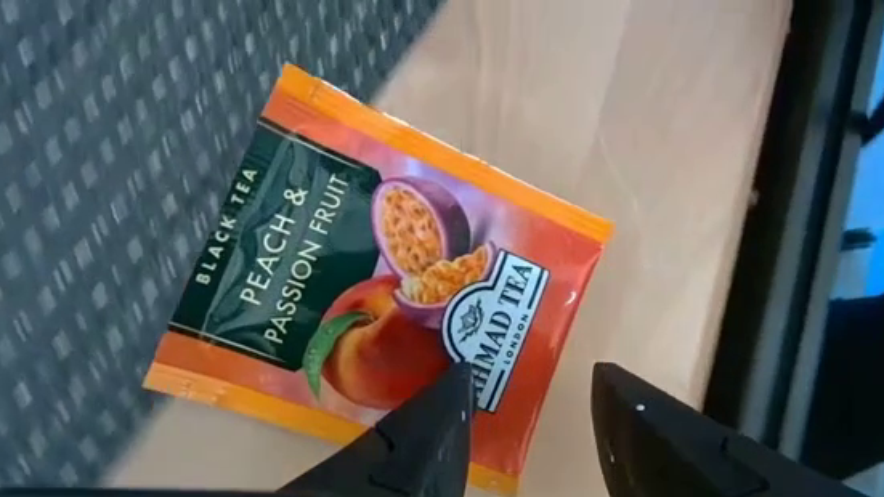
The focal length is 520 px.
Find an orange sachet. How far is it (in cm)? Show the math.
Pixel: (377, 274)
Opposite edges: (218, 225), (560, 352)
Size in the image = sqrt((560 - 218)**2 + (352 - 225)**2) = 365 px
Real size ~ 7.6 cm
Depth = focal length * real size / size in the image = 520 * 7.6 / 365 = 10.8 cm
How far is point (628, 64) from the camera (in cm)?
13.2
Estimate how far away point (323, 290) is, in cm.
10.5
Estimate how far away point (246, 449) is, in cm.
10.2
